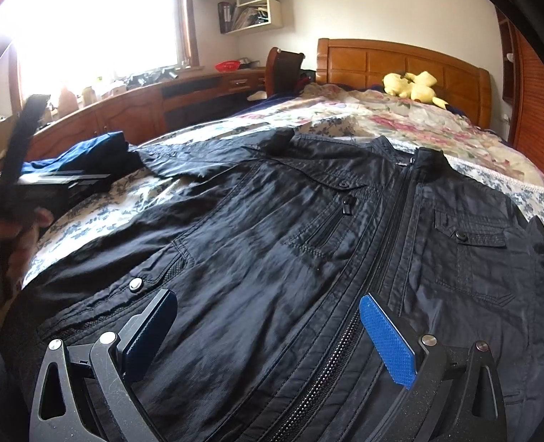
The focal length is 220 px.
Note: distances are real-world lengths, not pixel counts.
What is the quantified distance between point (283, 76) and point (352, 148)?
1099 millimetres

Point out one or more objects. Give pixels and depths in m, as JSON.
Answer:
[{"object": "zipper", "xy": [336, 355], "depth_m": 0.106}, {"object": "large black zip jacket", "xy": [310, 234], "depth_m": 0.208}]

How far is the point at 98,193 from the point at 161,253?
30.1 centimetres

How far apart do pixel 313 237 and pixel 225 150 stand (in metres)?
0.230

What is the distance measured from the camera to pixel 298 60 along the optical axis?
1217 millimetres

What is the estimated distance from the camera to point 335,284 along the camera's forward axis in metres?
0.155

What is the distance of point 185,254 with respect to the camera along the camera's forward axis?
0.629ft

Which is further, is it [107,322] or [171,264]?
[171,264]

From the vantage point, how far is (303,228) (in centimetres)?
21.5

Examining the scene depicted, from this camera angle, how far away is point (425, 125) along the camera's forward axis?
79.6cm

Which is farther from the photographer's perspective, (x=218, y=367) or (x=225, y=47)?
(x=225, y=47)

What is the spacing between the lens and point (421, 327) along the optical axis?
112mm

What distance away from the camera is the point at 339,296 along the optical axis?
0.476 ft

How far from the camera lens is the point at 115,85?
0.777 metres

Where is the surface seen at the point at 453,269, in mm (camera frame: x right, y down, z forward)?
(173, 44, 154)

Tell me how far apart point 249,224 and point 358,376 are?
17.0 cm

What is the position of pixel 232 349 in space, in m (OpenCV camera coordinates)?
(-0.022, 0.074, 0.111)

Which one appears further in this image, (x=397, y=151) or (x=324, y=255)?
(x=397, y=151)
